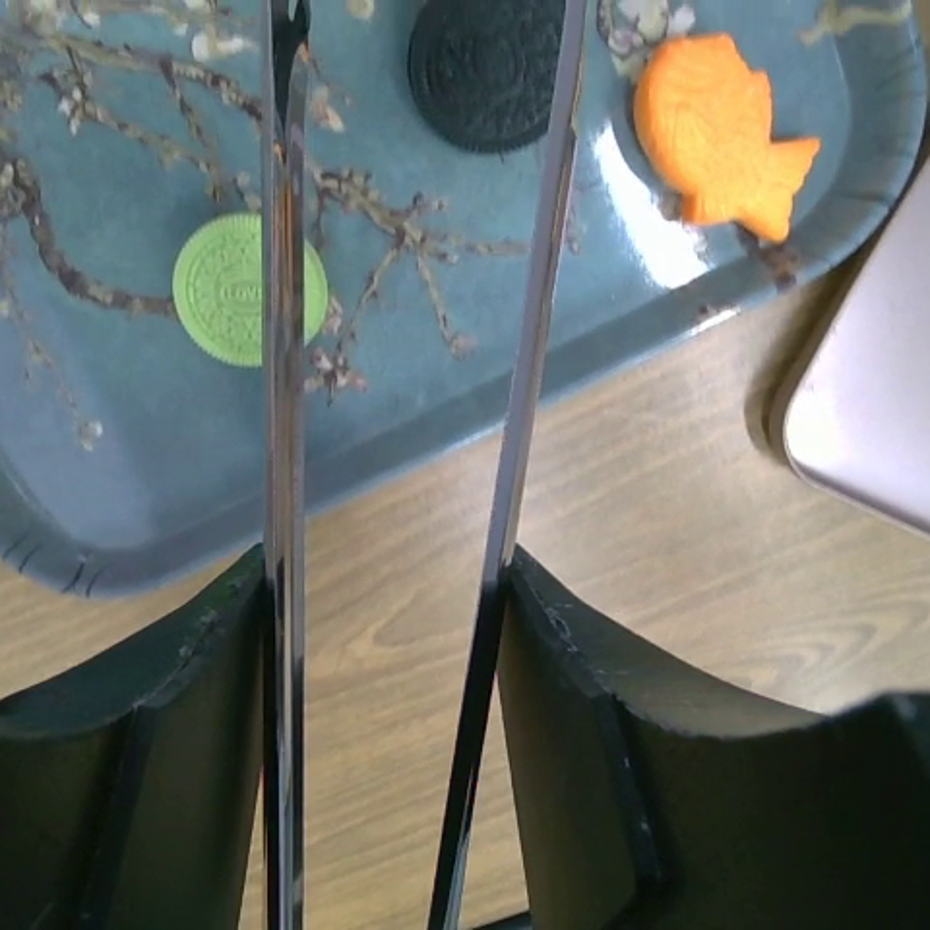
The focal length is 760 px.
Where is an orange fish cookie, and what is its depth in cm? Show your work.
Location: (700, 105)
Edge pixels: (651, 58), (789, 226)
Size in pixels = √((789 − 651)² + (226 − 58)²) = 217 px
Actual size ≈ 6.2 cm
Distance = focal length × actual size ÷ size in pixels = 760 × 6.2 ÷ 217 = 21.7 cm
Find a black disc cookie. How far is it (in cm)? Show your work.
Location: (485, 57)
Edge pixels: (409, 76), (555, 76)
Size in pixels = 555 − 409 = 146 px
Actual size ≈ 3.9 cm
Distance = focal length × actual size ÷ size in pixels = 760 × 3.9 ÷ 146 = 20.3 cm
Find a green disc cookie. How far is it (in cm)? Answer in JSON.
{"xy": [217, 276], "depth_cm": 22.3}
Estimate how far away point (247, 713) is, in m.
0.112
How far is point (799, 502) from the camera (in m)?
0.255
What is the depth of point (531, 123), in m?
0.208
